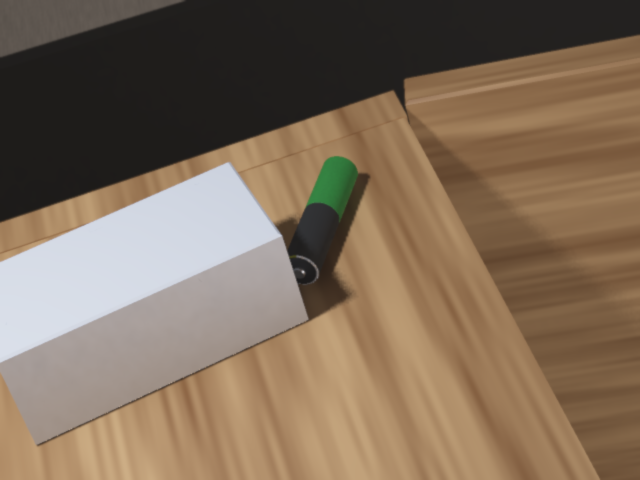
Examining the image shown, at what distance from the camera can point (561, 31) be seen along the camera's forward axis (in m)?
1.50

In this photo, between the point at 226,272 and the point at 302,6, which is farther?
the point at 302,6

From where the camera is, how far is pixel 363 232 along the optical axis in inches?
18.37

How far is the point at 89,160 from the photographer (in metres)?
1.49

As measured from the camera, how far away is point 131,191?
50.7cm

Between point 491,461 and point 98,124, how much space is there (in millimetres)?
1112

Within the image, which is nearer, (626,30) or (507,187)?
(507,187)

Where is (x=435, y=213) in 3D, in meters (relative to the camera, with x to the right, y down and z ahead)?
(0.032, -0.007, 0.466)

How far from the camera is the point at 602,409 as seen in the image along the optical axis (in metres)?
0.59

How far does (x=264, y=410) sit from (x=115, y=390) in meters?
0.04

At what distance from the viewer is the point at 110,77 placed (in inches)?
56.71

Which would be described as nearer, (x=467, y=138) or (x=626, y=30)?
(x=467, y=138)

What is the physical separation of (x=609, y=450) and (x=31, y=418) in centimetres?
25.7

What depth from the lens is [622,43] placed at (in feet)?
1.67

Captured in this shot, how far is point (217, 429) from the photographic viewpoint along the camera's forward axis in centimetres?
41.9

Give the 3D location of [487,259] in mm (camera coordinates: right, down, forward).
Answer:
(55, 6, 550)

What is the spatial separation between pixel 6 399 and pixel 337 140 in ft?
0.42
